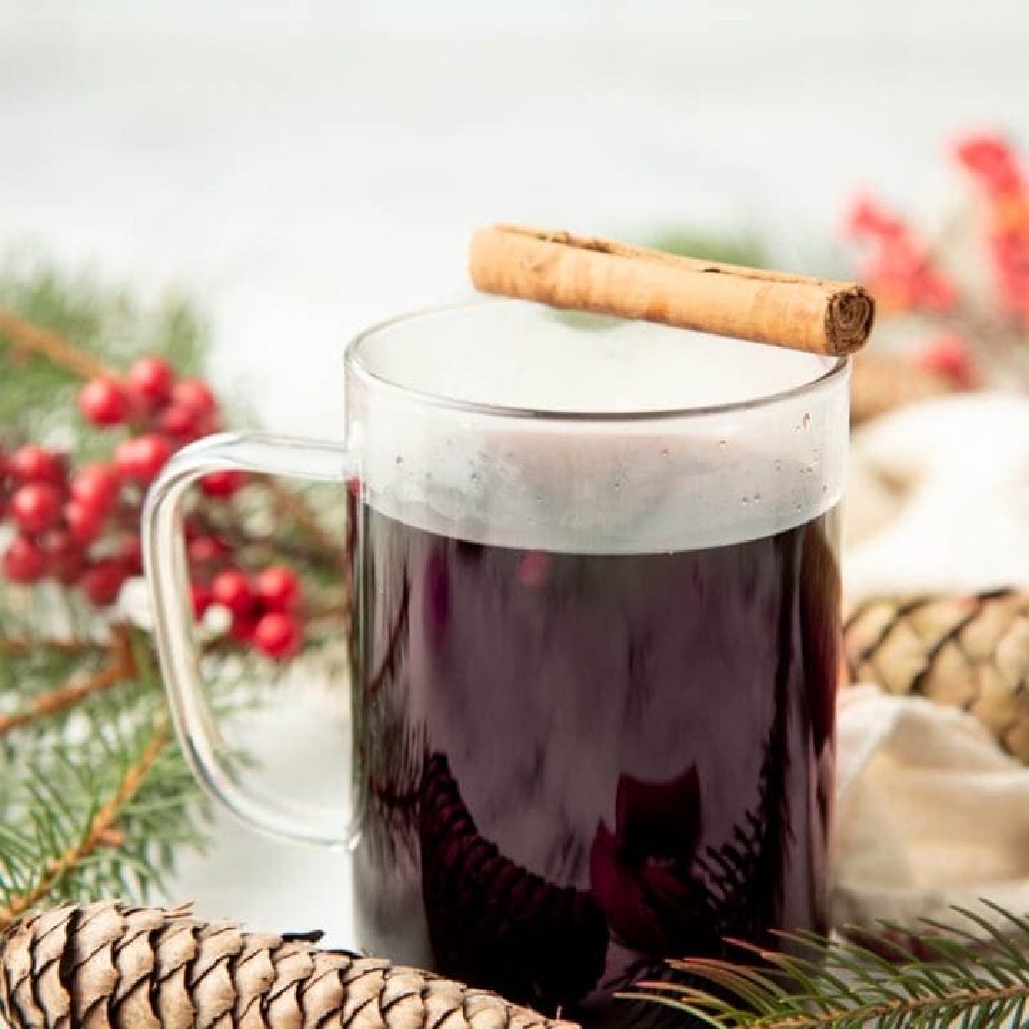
* **the cinnamon stick real width:** 1.1 centimeters
* **the mug rim max extent:** 7.9 centimeters
* **length estimate for the cinnamon stick:** 6.7 centimeters
* **the cinnamon stick depth estimate:** 46.7 centimeters
